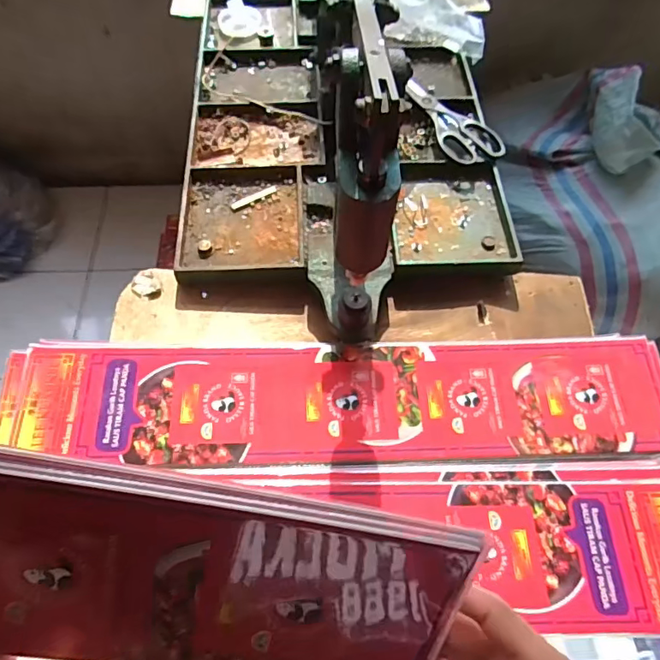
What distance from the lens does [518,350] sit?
488mm

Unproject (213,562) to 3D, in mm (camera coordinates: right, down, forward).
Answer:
(-50, 100, 216)

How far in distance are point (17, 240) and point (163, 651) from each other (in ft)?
5.061

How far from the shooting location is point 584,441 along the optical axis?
0.455 metres

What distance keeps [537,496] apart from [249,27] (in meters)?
0.731

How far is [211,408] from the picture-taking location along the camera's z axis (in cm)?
44.9

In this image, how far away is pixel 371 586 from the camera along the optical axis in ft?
0.762

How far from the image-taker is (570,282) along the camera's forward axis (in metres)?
0.559

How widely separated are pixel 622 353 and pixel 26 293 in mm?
1542

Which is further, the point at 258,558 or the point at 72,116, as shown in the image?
the point at 72,116

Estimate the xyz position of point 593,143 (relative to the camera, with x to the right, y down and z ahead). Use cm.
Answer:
(60.2, -42.6, 116.8)

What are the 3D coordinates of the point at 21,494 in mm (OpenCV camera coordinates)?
(-122, 65, 198)

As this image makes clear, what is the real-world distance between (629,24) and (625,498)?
53.69 inches

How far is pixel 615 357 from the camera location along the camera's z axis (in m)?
0.488

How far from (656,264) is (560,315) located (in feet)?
2.541

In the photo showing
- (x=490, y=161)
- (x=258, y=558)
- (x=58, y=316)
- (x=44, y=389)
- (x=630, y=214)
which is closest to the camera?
(x=258, y=558)

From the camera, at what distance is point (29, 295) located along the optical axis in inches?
58.39

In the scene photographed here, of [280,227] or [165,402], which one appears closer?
[165,402]

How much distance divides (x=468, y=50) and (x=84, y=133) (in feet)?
4.488

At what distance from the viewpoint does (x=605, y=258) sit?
1.152 m

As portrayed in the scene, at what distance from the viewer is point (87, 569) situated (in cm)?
21.7

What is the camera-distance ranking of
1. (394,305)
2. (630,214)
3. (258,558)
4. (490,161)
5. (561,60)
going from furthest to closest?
(561,60) → (630,214) → (490,161) → (394,305) → (258,558)

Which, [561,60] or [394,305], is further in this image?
[561,60]
